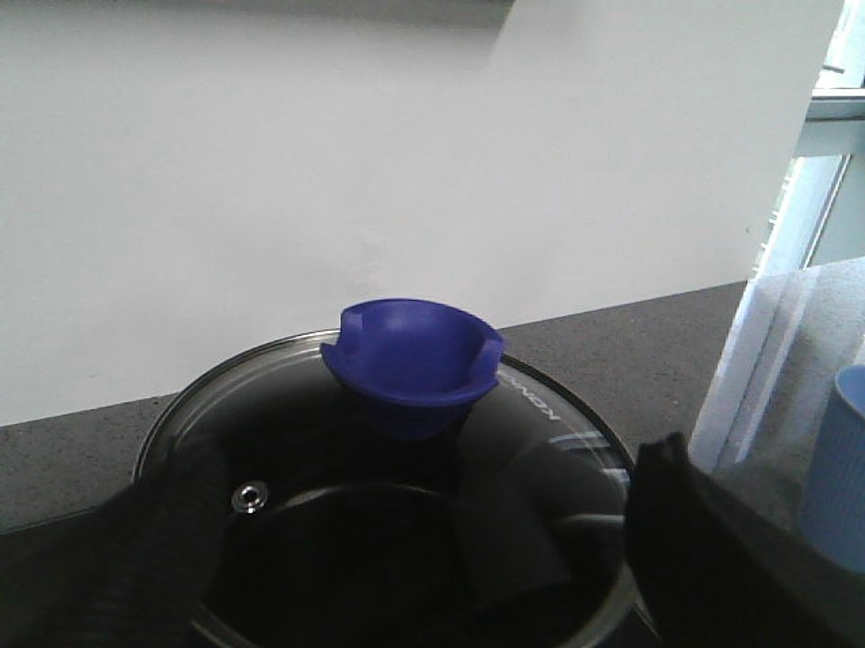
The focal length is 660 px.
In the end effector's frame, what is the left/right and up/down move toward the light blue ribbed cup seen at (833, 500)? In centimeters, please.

right 24.0 cm, then down 18.0 cm

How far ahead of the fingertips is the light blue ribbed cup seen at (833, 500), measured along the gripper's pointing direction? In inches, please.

9.0 in

